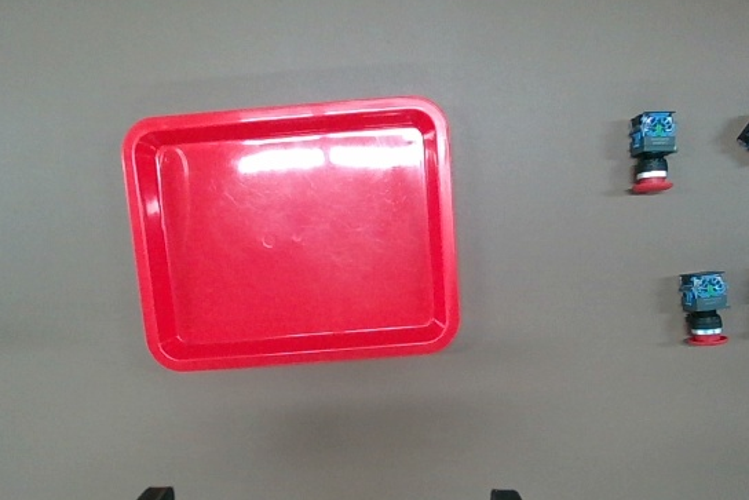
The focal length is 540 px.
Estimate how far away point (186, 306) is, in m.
0.586
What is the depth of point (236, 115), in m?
0.538
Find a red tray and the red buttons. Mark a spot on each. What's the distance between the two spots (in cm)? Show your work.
Red tray: pixel (295, 230), depth ≈ 57.5 cm
Red buttons: pixel (651, 149), depth ≈ 54.1 cm
Offset across the image ≈ 37.6 cm
Depth offset = 57.5 - 54.1 = 3.4 cm
Straight-line distance = sqrt(offset across the image^2 + depth offset^2) = sqrt(37.6^2 + 3.4^2) = 37.8 cm
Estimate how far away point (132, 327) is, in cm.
59.2
